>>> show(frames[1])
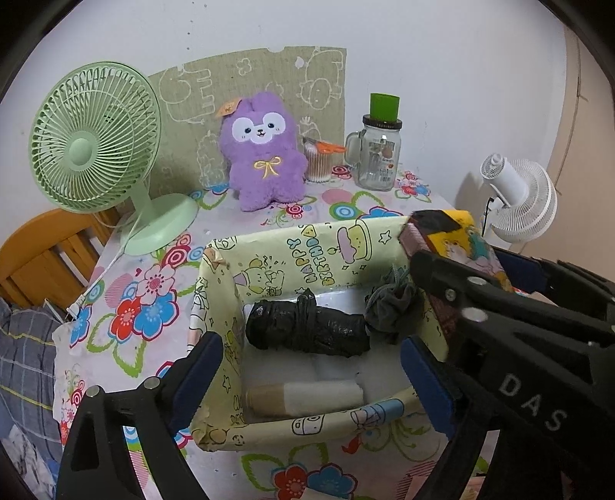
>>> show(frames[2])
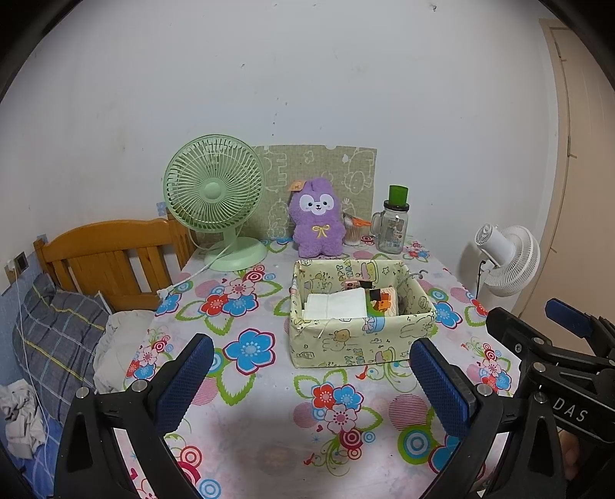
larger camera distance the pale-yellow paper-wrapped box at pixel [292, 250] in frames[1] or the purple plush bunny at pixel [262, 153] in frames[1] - the purple plush bunny
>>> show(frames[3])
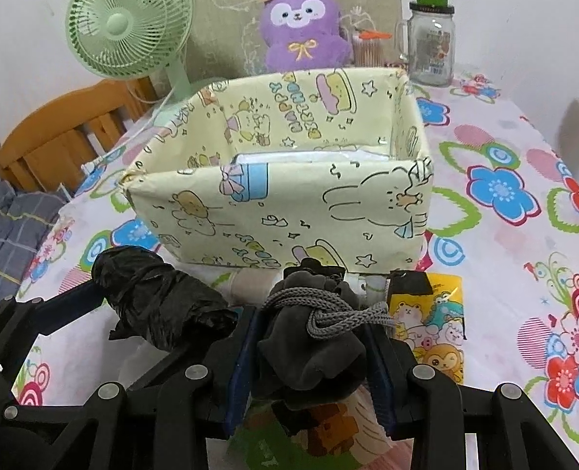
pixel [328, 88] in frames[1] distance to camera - 37 centimeters
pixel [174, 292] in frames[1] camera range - 27 centimeters
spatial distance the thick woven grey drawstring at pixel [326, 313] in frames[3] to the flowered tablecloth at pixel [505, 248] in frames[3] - 18 centimeters
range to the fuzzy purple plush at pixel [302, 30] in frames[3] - 39 centimeters
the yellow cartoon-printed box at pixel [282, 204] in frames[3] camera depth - 16 centimeters
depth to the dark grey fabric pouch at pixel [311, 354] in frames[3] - 9 centimeters
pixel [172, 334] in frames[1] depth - 23 centimeters
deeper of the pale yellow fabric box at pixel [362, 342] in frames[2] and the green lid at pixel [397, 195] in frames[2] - the green lid
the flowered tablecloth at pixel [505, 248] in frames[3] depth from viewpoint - 19 centimeters
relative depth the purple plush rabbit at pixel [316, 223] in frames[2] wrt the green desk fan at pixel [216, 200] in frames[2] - 16 centimeters
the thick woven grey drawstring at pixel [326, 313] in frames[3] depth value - 10 centimeters
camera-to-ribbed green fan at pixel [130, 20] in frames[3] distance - 29 centimeters
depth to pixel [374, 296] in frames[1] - 21 centimeters
